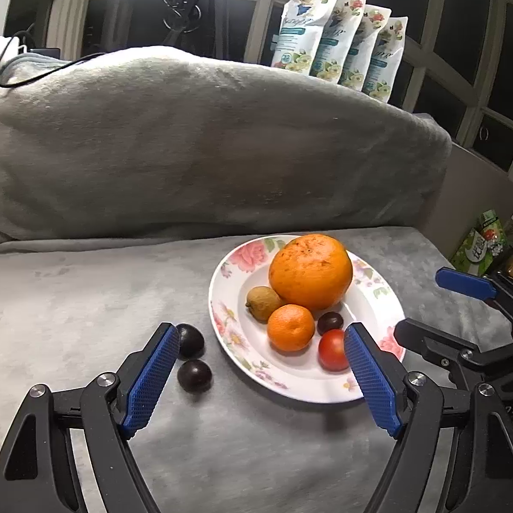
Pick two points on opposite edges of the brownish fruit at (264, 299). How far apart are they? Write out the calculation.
Actual size ≈ 2.7 cm
Edge pixels: (251, 313), (274, 290)
Size in pixels = sqrt((274 - 251)^2 + (313 - 290)^2) = 33 px
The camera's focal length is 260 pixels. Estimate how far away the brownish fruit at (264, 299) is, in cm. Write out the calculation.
Distance from the camera = focal length * actual size / size in pixels = 260 * 2.7 / 33 = 21.3 cm
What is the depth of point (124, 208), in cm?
24.0
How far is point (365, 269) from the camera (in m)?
0.263
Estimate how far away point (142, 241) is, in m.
0.275
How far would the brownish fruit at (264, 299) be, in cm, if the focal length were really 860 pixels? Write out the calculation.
Distance from the camera = focal length * actual size / size in pixels = 860 * 2.7 / 33 = 70.4 cm
